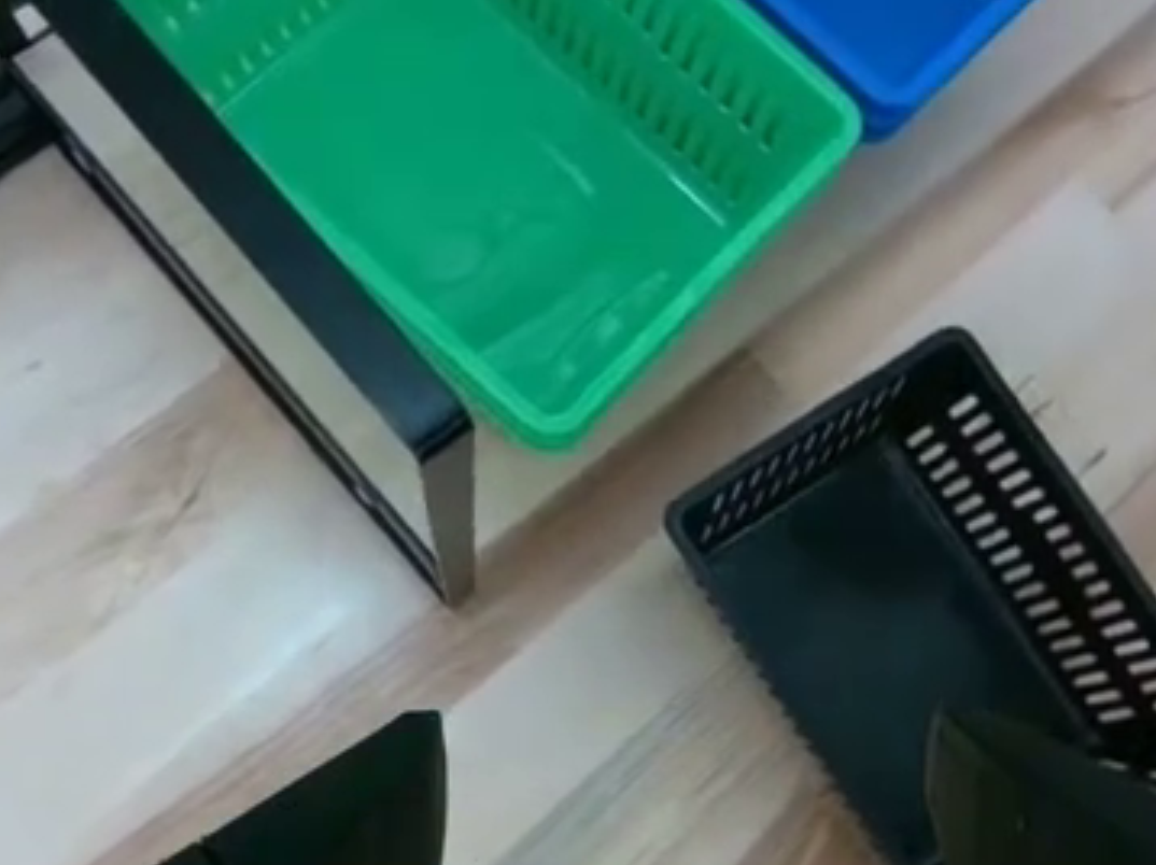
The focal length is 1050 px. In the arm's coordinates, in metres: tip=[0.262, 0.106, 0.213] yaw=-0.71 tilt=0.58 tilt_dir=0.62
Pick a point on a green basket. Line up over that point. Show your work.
Green basket: at (540, 146)
Going straight down, the gripper lands at: (516, 789)
Gap right in the image ≈ -0.001 m
Gap up in the image ≈ 0.179 m
Image right, in the arm's axes = (cos(yaw), sin(yaw)) = (cos(-0.71), sin(-0.71)) = (0.758, -0.652)
Image up, in the arm's axes = (-sin(yaw), cos(yaw)) = (0.652, 0.758)
Move = gap right · image right + gap up · image up = -0.001 · (0.758, -0.652) + 0.179 · (0.652, 0.758) = (0.116, 0.136) m
Target = tip + move = (0.262, 0.106) + (0.116, 0.136) = (0.378, 0.242) m
Distance to move = √(0.116² + 0.136²) = 0.179 m
Lined up already (within 0.02 m)? 0.179 ≥ 0.02, so no
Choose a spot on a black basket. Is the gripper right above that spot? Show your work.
Black basket: at (921, 582)
Going straight down, the gripper lands at: (516, 789)
Gap right in the image ≈ 0.138 m
Gap up in the image ≈ 0.068 m
Image right, in the arm's axes = (cos(yaw), sin(yaw)) = (cos(-0.71), sin(-0.71)) = (0.758, -0.652)
Image up, in the arm's axes = (-sin(yaw), cos(yaw)) = (0.652, 0.758)
Move = gap right · image right + gap up · image up = 0.138 · (0.758, -0.652) + 0.068 · (0.652, 0.758) = (0.149, -0.038) m
Target = tip + move = (0.262, 0.106) + (0.149, -0.038) = (0.411, 0.068) m
Distance to move = √(0.149² + (-0.038)²) = 0.154 m
Lined up (within 0.02 m)? 0.154 ≥ 0.02, so no
